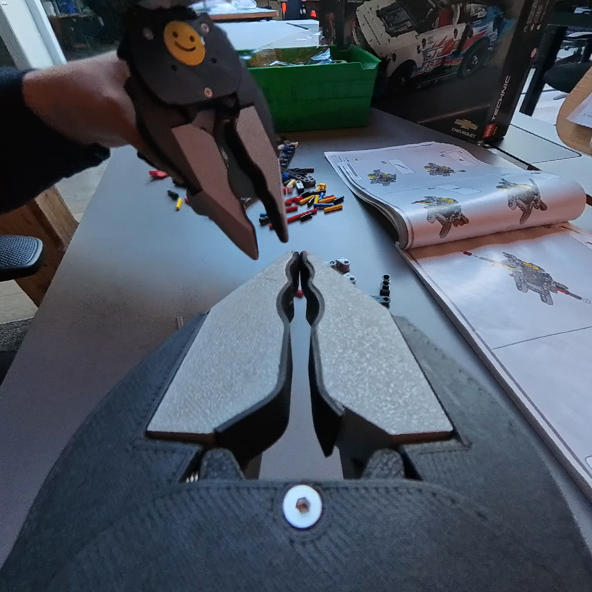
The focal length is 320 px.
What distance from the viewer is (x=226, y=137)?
0.777 ft

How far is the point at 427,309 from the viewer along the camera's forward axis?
262 millimetres

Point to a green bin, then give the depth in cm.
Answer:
[316, 88], 52.6 cm

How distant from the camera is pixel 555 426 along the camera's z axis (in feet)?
0.613

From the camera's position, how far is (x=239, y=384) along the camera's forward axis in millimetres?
75

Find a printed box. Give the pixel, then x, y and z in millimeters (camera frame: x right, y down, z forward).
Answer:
[436, 21], at (221, -431, 486)

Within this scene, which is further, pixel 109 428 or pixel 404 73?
pixel 404 73

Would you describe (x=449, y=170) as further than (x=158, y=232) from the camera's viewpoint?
Yes

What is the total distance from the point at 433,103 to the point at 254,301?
24.08 inches

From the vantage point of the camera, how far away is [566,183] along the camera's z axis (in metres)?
0.317

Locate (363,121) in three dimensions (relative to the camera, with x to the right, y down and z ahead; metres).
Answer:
(0.124, -0.320, 0.575)

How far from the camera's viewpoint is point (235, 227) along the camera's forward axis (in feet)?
0.752

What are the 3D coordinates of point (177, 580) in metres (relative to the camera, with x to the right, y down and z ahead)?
(-0.015, 0.037, 0.044)

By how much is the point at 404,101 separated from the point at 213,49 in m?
0.512

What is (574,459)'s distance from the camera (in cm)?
17.4

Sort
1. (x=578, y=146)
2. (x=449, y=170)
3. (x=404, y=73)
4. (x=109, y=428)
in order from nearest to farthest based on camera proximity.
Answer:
(x=109, y=428) < (x=578, y=146) < (x=449, y=170) < (x=404, y=73)

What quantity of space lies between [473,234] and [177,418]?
32.4 centimetres

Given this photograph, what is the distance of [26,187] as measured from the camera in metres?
0.280

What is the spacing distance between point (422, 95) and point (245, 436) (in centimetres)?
66.8
